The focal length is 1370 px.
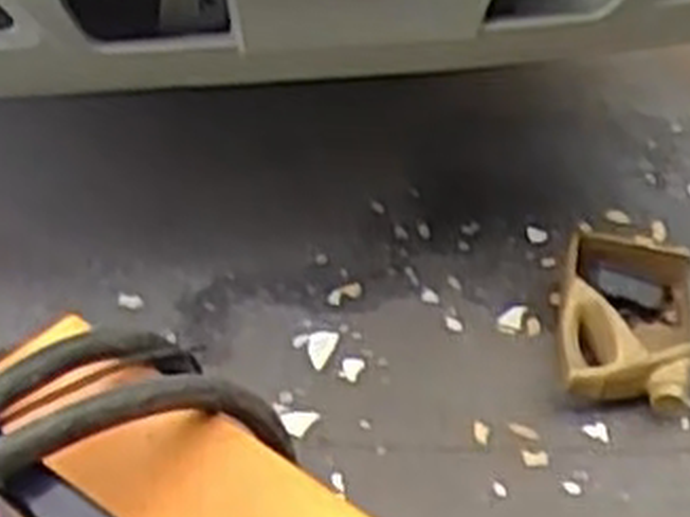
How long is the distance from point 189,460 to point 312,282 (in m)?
1.300

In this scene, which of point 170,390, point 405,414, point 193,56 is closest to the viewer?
point 170,390

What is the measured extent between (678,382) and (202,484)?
1.274 m

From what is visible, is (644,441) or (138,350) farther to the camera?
(644,441)

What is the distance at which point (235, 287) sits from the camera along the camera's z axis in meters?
2.081

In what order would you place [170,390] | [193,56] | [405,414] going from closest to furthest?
[170,390] → [193,56] → [405,414]

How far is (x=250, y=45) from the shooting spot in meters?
1.759

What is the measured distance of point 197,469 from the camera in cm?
81.9

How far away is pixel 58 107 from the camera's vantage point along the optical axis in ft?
7.173

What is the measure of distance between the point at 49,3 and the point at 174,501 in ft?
3.421

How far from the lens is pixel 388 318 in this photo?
6.836 feet

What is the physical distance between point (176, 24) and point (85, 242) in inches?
20.06

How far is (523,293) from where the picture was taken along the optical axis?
2145mm

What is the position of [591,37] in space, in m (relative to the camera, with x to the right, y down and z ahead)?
(0.345, -0.309, 1.882)

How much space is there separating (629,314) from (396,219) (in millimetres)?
413

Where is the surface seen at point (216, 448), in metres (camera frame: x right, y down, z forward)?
(-0.076, 0.113, 0.833)

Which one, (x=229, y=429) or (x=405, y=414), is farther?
(x=405, y=414)

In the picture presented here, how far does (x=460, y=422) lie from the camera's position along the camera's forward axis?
1953 mm

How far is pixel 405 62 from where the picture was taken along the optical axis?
1891 millimetres

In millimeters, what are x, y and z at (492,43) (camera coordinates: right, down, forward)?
(201, -294, 1849)

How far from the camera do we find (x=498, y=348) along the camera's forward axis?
6.704 ft

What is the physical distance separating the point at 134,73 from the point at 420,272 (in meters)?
0.586
